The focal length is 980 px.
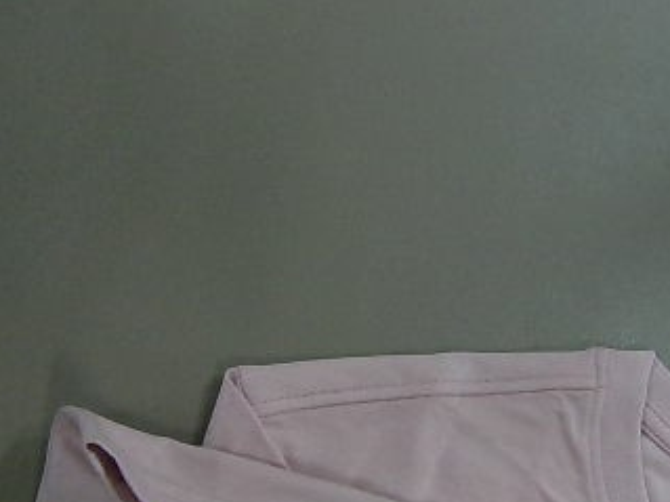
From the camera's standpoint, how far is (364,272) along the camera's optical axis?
340 millimetres

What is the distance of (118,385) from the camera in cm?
30.9

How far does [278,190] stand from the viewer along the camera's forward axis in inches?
13.42

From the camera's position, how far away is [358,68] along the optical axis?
1.191 feet

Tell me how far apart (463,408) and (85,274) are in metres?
0.131

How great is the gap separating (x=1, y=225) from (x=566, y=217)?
0.648 ft

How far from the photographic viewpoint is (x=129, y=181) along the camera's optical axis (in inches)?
12.93

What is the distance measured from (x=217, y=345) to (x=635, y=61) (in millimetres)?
210

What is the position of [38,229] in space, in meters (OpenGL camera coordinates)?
(-0.092, 0.006, -0.317)

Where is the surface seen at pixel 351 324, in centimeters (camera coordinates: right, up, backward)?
(0.6, -2.5, -33.3)

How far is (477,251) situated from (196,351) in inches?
4.22

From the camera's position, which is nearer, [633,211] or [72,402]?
[72,402]

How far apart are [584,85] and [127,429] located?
220 mm

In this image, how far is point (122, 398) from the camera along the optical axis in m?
0.308

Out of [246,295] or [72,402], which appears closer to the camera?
[72,402]

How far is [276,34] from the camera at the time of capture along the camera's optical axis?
0.359 metres

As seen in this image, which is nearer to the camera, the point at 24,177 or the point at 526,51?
the point at 24,177

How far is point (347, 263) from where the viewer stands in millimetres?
339

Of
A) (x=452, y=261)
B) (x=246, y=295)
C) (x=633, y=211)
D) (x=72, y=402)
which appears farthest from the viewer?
(x=633, y=211)

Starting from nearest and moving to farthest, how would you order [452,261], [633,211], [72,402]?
[72,402] < [452,261] < [633,211]

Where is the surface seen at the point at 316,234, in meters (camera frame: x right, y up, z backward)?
(-0.006, 0.006, -0.340)

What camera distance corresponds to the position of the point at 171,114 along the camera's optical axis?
339 mm

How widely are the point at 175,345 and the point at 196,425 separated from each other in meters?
0.026
